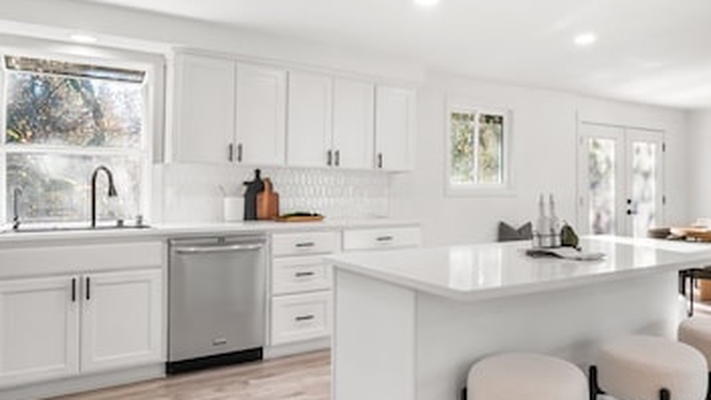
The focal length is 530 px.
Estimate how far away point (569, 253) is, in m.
2.234
